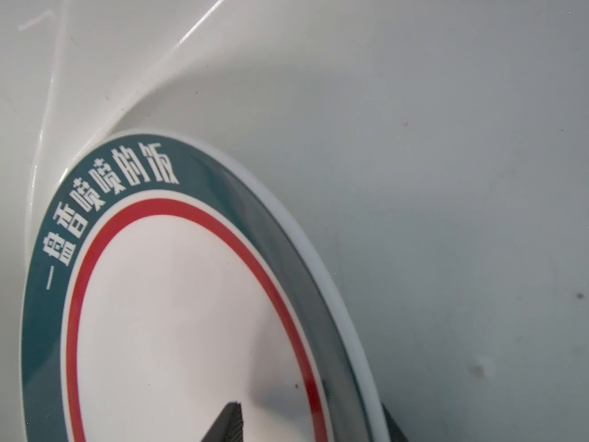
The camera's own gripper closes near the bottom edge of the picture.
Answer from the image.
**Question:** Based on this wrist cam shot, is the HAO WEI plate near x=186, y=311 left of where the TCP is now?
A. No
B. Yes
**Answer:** B.

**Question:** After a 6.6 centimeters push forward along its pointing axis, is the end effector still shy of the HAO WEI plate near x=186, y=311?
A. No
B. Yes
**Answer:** A.

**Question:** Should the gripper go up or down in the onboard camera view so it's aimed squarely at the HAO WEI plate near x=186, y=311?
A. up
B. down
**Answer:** A.

